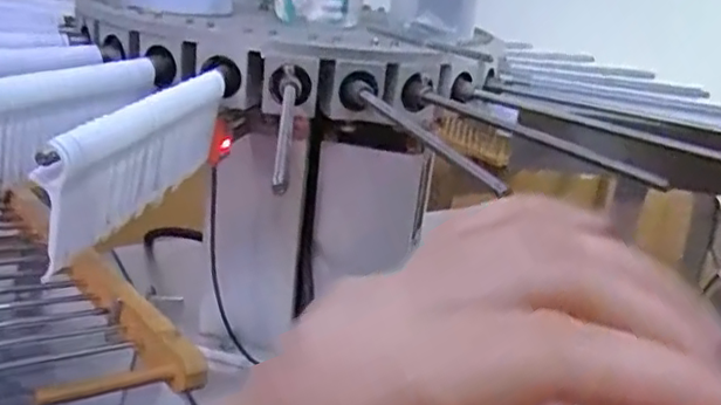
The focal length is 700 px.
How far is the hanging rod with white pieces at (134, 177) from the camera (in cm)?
41.7
